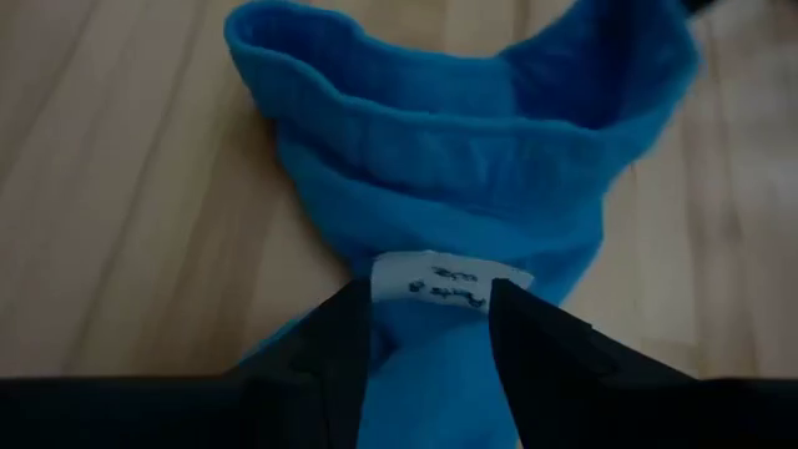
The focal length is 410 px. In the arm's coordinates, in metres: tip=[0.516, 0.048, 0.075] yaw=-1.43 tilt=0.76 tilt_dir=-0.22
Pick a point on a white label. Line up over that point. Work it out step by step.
White label: pixel (449, 281)
Going straight down, the gripper lands at: (389, 320)
Gap right in the image ≈ 0.018 m
Gap up in the image ≈ 0.014 m
Image right, in the arm's axes = (cos(yaw), sin(yaw)) = (cos(-1.43), sin(-1.43)) = (0.140, -0.990)
Image up, in the arm's axes = (-sin(yaw), cos(yaw)) = (0.990, 0.140)
Move = gap right * image right + gap up * image up = 0.018 * (0.140, -0.990) + 0.014 * (0.990, 0.140) = (0.016, -0.016) m
New position = tip + move = (0.516, 0.048) + (0.016, -0.016) = (0.532, 0.032) m
Distance to move = sqrt(0.016^2 + (-0.016)^2) = 0.023 m
Lined up to begin with (within 0.02 m)? 0.023 >= 0.02, so no
